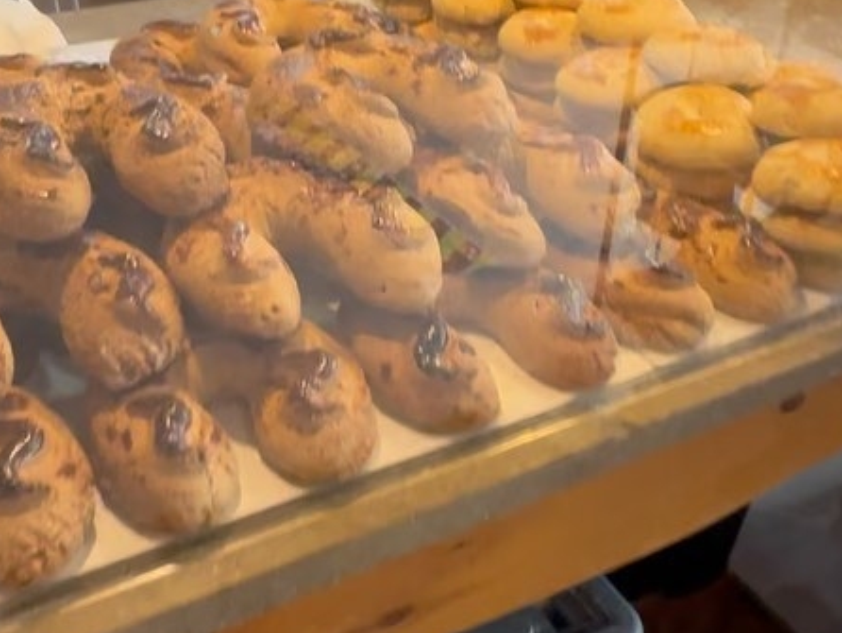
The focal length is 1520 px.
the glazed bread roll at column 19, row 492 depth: 103.5 centimetres
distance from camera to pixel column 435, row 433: 116.3 centimetres
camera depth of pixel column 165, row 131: 114.5 centimetres
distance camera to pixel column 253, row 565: 109.1 centimetres
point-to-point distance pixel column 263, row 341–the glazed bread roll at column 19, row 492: 21.3 centimetres
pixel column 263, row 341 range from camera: 113.5 centimetres
